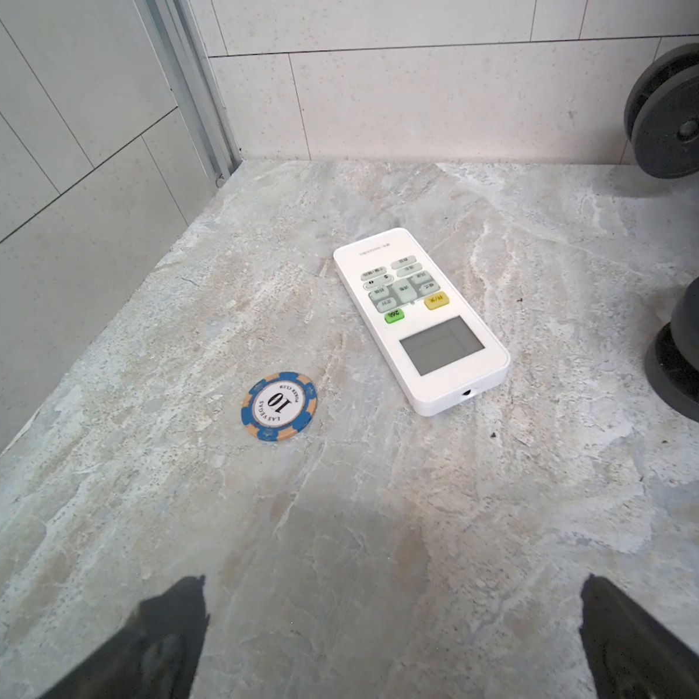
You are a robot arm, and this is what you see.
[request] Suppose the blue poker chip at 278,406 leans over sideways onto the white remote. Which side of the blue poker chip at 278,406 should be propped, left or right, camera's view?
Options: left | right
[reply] right
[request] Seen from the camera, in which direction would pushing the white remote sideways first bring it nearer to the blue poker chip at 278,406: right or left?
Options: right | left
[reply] left
